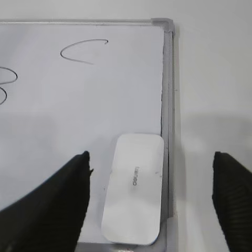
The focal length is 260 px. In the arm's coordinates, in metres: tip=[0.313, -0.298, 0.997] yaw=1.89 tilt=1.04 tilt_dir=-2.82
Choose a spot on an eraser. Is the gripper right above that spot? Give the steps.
Eraser: pixel (133, 188)
Going straight down, the gripper lands at: (149, 241)
Gap right in the image ≈ -0.018 m
Gap up in the image ≈ 0.054 m
Image right, in the arm's axes = (cos(yaw), sin(yaw)) = (cos(1.89), sin(1.89)) = (-0.314, 0.949)
Image up, in the arm's axes = (-sin(yaw), cos(yaw)) = (-0.949, -0.314)
Move = gap right × image right + gap up × image up = -0.018 × (-0.314, 0.949) + 0.054 × (-0.949, -0.314) = (-0.046, -0.034) m
Target = tip + move = (0.313, -0.298) + (-0.046, -0.034) = (0.267, -0.332) m
Length of the move = √((-0.046)² + (-0.034)²) = 0.057 m
Lined up (within 0.02 m)? 0.057 ≥ 0.02, so no
